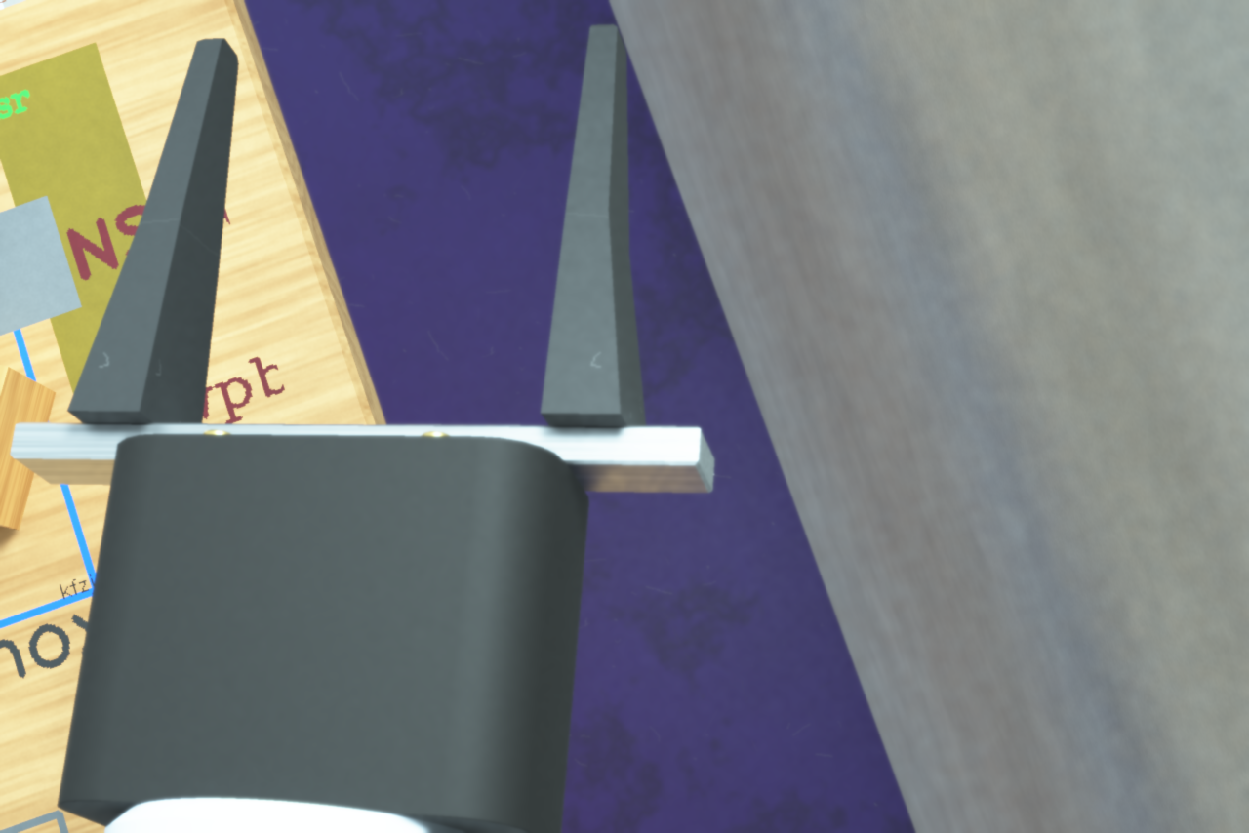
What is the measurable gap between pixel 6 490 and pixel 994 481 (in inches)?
9.95

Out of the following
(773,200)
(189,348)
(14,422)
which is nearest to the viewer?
(189,348)

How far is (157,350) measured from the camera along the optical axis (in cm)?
32.7

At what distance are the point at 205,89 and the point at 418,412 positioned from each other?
3.120 feet

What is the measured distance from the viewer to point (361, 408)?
532 millimetres

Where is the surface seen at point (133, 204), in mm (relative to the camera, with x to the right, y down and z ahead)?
(-127, -55, 543)

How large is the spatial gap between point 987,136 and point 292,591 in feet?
0.625

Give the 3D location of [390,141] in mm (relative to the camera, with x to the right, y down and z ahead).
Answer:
(-148, -174, 1323)

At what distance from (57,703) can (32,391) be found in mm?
78

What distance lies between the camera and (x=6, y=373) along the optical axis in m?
0.500

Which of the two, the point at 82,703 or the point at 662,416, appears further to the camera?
the point at 662,416

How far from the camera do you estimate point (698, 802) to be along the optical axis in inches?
49.14

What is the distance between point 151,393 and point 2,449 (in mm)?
199

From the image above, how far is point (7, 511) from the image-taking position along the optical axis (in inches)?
20.46

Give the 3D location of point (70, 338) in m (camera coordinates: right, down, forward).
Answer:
(-0.142, -0.020, 0.538)

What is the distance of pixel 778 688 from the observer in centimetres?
125.7

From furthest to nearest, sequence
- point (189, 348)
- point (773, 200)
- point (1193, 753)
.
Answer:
1. point (773, 200)
2. point (1193, 753)
3. point (189, 348)

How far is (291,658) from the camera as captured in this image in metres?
0.294

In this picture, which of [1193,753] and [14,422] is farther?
[14,422]

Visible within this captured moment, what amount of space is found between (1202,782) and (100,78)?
1.070ft

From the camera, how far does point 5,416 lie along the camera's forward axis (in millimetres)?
505

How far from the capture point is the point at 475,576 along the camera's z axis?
293 millimetres

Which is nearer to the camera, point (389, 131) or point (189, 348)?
point (189, 348)
